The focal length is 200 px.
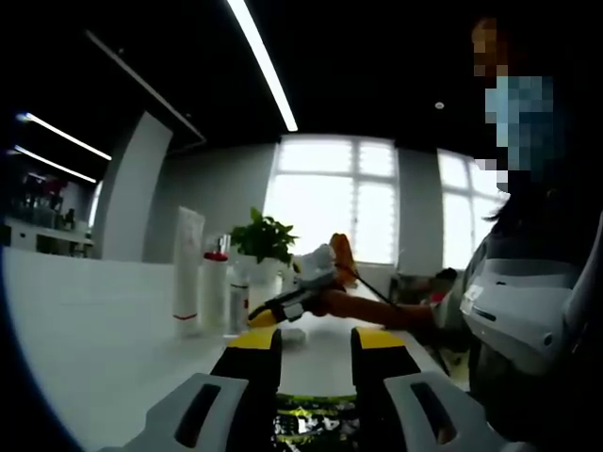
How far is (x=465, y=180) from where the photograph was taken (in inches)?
87.66

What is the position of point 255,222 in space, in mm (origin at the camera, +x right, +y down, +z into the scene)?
(-287, -76, 1004)

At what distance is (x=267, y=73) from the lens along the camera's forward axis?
1.400 meters

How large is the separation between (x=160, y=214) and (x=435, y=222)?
4.283m

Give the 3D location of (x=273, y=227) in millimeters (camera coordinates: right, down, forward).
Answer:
(-194, -51, 1016)

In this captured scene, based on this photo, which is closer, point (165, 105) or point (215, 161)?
point (165, 105)

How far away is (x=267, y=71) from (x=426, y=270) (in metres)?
2.834

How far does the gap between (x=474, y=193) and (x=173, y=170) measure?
4.984 m

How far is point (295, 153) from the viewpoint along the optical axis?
267.5cm

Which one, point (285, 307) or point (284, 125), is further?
point (284, 125)

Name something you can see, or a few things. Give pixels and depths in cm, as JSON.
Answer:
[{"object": "tube", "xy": [188, 268], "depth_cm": 24.2}, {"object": "red-ringed bottle", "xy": [216, 282], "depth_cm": 30.9}, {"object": "small bottle", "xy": [237, 303], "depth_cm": 29.8}, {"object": "potted plant", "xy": [264, 240], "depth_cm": 98.5}, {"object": "person", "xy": [391, 313], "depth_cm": 36.5}]

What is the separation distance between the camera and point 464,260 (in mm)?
2103

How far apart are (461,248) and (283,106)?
2.853 metres

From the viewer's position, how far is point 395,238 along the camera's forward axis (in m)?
2.337

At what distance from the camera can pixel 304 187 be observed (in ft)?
8.474

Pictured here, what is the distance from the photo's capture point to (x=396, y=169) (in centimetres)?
245.2

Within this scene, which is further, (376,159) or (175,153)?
(175,153)

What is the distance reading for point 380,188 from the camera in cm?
245.5
